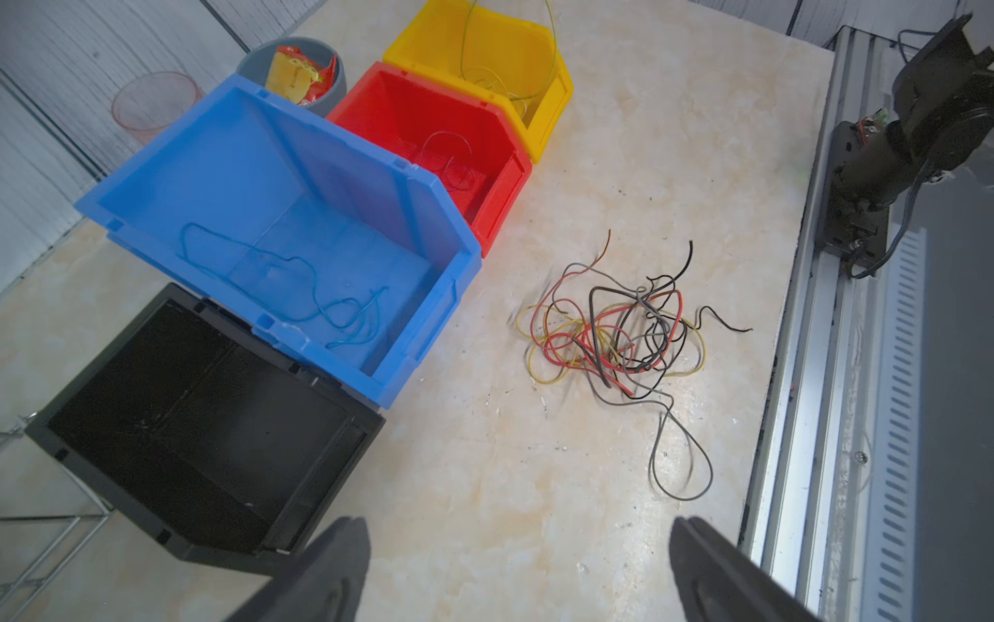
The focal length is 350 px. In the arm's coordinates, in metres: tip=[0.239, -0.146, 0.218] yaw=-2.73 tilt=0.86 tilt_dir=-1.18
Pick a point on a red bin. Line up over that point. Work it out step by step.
Red bin: pixel (440, 128)
Going straight down, the gripper lands at: (502, 496)
Error right in the picture ≈ -0.067 m
Error up in the picture ≈ 0.334 m
Picture right, in the arm's axes = (cos(yaw), sin(yaw)) = (cos(-2.73), sin(-2.73)) = (-0.916, -0.400)
Picture up, in the arm's axes = (-sin(yaw), cos(yaw)) = (0.400, -0.916)
Move = error right × picture right + error up × picture up = -0.067 × (-0.916, -0.400) + 0.334 × (0.400, -0.916) = (0.195, -0.279) m
Goal = tip + move = (0.239, -0.146) + (0.195, -0.279) = (0.434, -0.425) m
Length of the move = √(0.195² + (-0.279)²) = 0.340 m
Lined up before the move (within 0.02 m)? 0.340 ≥ 0.02, so no
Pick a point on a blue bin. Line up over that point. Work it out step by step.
Blue bin: pixel (284, 216)
Going straight down, the gripper lands at: (502, 496)
Error right in the picture ≈ -0.230 m
Error up in the picture ≈ 0.252 m
Picture right, in the arm's axes = (cos(yaw), sin(yaw)) = (cos(-2.73), sin(-2.73)) = (-0.916, -0.400)
Picture up, in the arm's axes = (-sin(yaw), cos(yaw)) = (0.400, -0.916)
Move = error right × picture right + error up × picture up = -0.230 × (-0.916, -0.400) + 0.252 × (0.400, -0.916) = (0.311, -0.139) m
Goal = tip + move = (0.239, -0.146) + (0.311, -0.139) = (0.550, -0.285) m
Length of the move = √(0.311² + (-0.139)²) = 0.341 m
Lined up before the move (within 0.02 m)? 0.341 ≥ 0.02, so no
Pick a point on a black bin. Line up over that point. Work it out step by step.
Black bin: pixel (219, 439)
Going straight down, the gripper lands at: (502, 496)
Error right in the picture ≈ -0.238 m
Error up in the picture ≈ 0.043 m
Picture right, in the arm's axes = (cos(yaw), sin(yaw)) = (cos(-2.73), sin(-2.73)) = (-0.916, -0.400)
Picture up, in the arm's axes = (-sin(yaw), cos(yaw)) = (0.400, -0.916)
Move = error right × picture right + error up × picture up = -0.238 × (-0.916, -0.400) + 0.043 × (0.400, -0.916) = (0.235, 0.056) m
Goal = tip + move = (0.239, -0.146) + (0.235, 0.056) = (0.474, -0.090) m
Length of the move = √(0.235² + 0.056²) = 0.242 m
Lined up before the move (within 0.02 m)? 0.242 ≥ 0.02, so no
